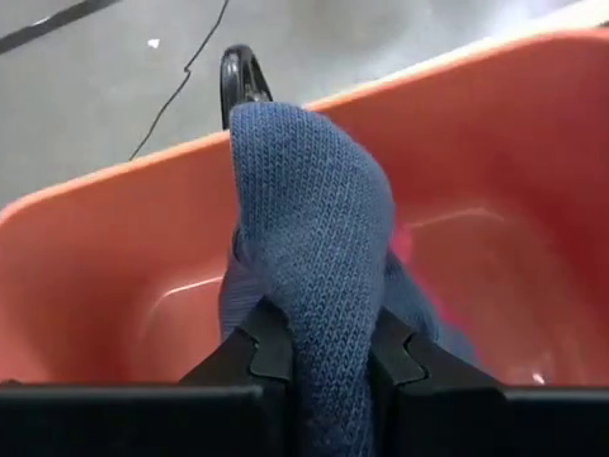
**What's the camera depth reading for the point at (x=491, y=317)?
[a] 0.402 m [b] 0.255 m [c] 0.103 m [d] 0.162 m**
d

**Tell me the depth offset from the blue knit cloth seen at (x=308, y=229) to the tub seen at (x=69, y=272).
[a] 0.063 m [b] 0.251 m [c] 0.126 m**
a

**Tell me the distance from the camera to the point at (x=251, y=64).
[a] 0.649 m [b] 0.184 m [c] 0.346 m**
b

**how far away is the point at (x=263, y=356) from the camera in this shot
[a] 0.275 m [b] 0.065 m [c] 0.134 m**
b

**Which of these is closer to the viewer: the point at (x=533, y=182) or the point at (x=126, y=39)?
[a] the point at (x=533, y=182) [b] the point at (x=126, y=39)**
a

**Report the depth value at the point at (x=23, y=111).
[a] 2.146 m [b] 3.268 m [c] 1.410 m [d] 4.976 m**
c

